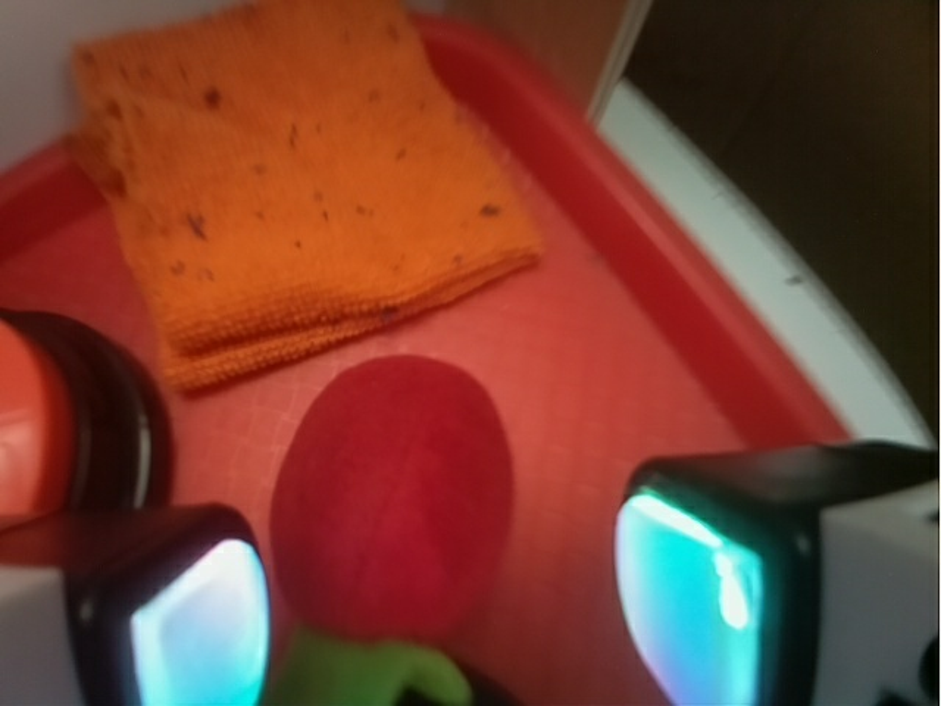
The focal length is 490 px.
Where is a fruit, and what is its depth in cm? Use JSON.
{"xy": [390, 493], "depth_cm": 7.9}
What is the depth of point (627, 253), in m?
0.136
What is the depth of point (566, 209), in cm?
14.6
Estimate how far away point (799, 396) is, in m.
0.116
